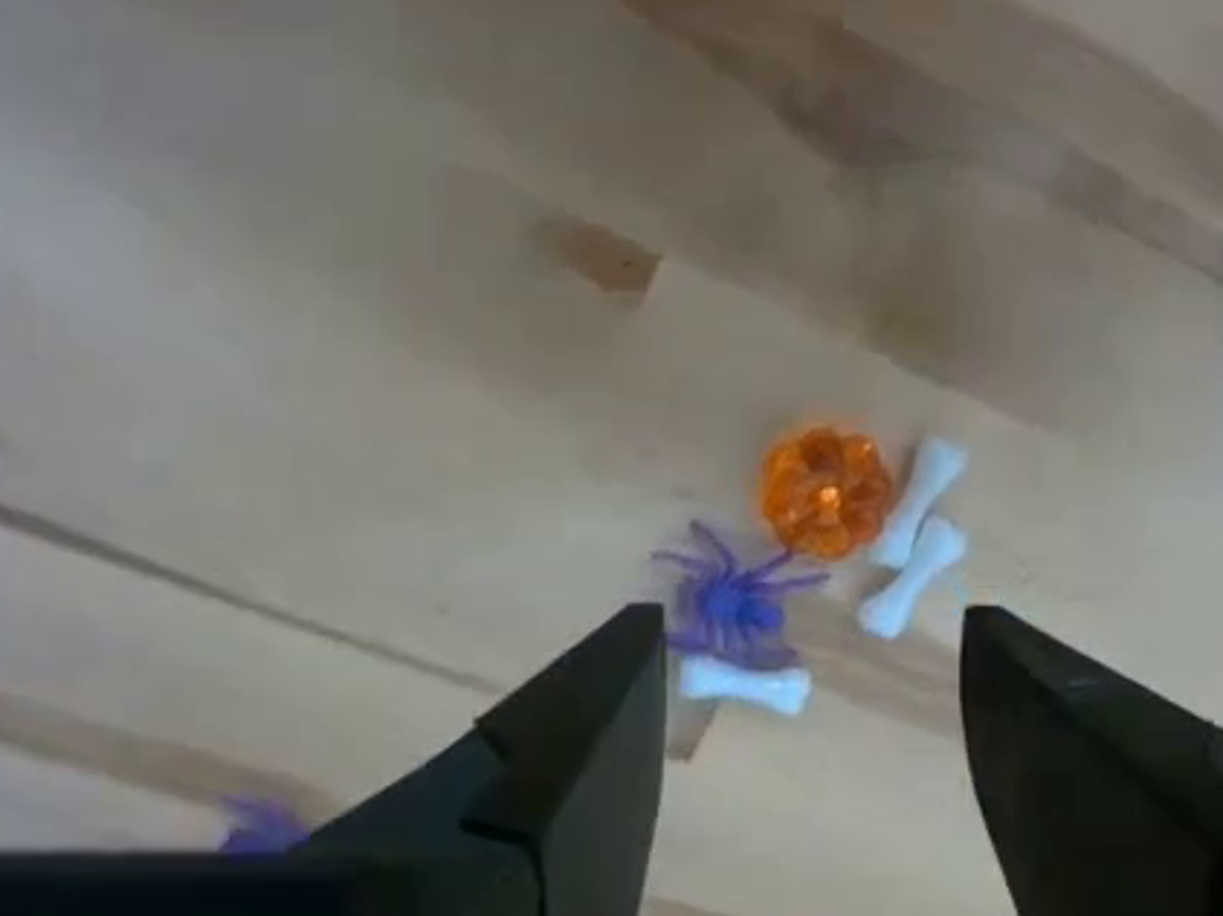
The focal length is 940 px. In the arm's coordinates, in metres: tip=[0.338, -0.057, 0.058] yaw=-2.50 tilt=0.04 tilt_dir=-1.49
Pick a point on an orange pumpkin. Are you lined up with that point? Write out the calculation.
Orange pumpkin: at (824, 485)
Spot straight below the gripper: (794, 488)
Offset right in the picture: about 0.006 m
Offset up in the picture: about 0.001 m
Picture right, in the arm's axes = (cos(yaw), sin(yaw)) = (cos(-2.50), sin(-2.50)) = (-0.801, -0.598)
Picture up, in the arm's axes = (-sin(yaw), cos(yaw)) = (0.598, -0.801)
Move = offset right * picture right + offset up * picture up = 0.006 * (-0.801, -0.598) + 0.001 * (0.598, -0.801) = (-0.004, -0.004) m
Target = tip + move = (0.338, -0.057) + (-0.004, -0.004) = (0.334, -0.061) m
Length of the move = sqrt((-0.004)^2 + (-0.004)^2) = 0.006 m
Lined up (within 0.02 m)? 0.006 < 0.02, so yes
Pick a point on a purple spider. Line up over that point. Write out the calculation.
Purple spider: at (737, 598)
Spot straight below the gripper: (794, 488)
Offset right in the picture: about -0.010 m
Offset up in the picture: about -0.021 m
Picture right, in the arm's axes = (cos(yaw), sin(yaw)) = (cos(-2.50), sin(-2.50)) = (-0.801, -0.598)
Picture up, in the arm's axes = (-sin(yaw), cos(yaw)) = (0.598, -0.801)
Move = offset right * picture right + offset up * picture up = -0.010 * (-0.801, -0.598) + (-0.021) * (0.598, -0.801) = (-0.005, 0.023) m
Target = tip + move = (0.338, -0.057) + (-0.005, 0.023) = (0.333, -0.034) m
Length of the move = sqrt((-0.005)^2 + 0.023^2) = 0.024 m
Lined up to begin with (within 0.02 m)? 0.024 >= 0.02, so no
